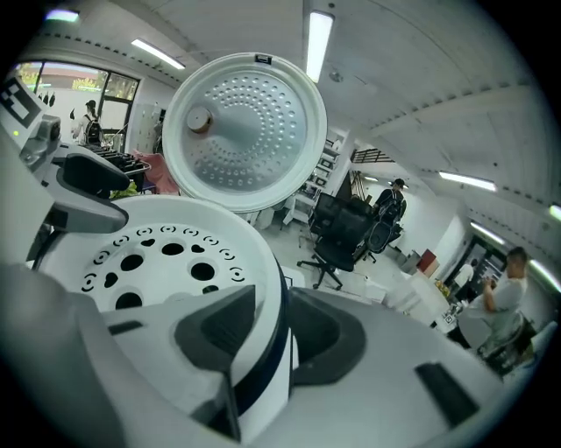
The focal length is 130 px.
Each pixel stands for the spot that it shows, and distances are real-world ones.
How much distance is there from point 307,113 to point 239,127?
0.103 metres

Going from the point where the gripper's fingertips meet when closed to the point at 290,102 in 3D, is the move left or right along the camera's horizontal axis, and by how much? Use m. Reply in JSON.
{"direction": "right", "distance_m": 0.034}

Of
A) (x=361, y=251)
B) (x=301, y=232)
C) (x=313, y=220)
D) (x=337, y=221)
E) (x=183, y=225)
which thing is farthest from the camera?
(x=301, y=232)

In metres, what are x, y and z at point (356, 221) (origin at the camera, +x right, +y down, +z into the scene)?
(1.108, -0.029, 1.571)

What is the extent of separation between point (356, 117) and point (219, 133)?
370.7 cm

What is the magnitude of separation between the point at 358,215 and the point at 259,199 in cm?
178.1

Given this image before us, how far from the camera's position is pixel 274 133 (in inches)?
6.91

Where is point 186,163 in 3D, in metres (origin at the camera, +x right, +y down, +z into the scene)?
(-0.147, -0.105, 0.192)

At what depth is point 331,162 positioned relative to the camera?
104.46 inches

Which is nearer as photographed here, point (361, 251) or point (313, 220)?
point (361, 251)

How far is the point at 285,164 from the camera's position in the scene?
192 mm

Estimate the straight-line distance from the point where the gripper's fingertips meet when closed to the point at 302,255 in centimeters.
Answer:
209.9

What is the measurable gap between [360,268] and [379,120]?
316.9 cm

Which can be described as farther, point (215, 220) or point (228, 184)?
point (228, 184)

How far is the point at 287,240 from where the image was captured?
2.352 meters

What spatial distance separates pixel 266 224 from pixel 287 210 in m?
0.505

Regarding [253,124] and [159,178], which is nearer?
[253,124]

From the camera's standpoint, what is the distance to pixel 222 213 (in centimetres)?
15.2

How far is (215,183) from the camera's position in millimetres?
205

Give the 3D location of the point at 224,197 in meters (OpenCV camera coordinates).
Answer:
(-0.077, -0.044, 0.206)

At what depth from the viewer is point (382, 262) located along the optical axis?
2980 mm

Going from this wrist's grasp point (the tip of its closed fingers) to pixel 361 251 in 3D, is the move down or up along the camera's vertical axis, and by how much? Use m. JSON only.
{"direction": "down", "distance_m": 0.288}

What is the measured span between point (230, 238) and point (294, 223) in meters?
2.974

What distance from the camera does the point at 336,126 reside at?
2602 millimetres

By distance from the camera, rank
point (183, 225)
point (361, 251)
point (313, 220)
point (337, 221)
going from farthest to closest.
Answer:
point (313, 220), point (337, 221), point (361, 251), point (183, 225)

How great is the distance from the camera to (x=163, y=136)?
0.535 feet

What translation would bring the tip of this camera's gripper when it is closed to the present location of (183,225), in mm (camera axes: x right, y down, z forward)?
(-105, -51, 44)
